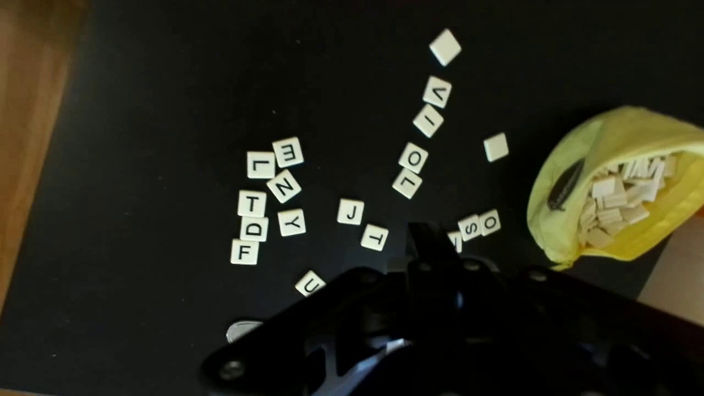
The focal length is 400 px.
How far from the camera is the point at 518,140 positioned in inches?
13.73

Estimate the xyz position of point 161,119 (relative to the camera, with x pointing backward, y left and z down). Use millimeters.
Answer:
(-271, 130, -55)

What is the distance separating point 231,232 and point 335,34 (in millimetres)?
163

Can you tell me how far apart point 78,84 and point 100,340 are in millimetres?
182

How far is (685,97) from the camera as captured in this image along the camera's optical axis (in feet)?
1.26

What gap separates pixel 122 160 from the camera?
271 millimetres

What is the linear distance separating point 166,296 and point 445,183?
237mm

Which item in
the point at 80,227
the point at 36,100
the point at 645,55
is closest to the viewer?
the point at 36,100

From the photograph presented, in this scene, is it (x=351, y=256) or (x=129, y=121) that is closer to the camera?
(x=129, y=121)

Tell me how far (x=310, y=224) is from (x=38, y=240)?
183 mm

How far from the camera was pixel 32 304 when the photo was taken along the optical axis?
11.04 inches

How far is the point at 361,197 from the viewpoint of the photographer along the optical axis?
12.73 inches

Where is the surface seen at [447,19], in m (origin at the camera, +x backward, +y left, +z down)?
(-0.305, -0.070, -0.137)

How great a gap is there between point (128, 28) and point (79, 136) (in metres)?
0.08

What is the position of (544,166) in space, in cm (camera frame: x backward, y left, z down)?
(-35.1, -16.5, -3.0)

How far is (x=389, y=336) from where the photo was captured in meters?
0.12

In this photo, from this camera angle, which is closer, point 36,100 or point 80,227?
point 36,100

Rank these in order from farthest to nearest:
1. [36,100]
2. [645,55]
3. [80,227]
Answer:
[645,55], [80,227], [36,100]

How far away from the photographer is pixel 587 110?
14.15 inches

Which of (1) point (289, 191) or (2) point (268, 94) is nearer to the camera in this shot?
(2) point (268, 94)

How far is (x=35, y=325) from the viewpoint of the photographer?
284 millimetres

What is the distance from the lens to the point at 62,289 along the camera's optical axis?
28.2cm

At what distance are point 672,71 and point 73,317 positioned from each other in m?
0.54
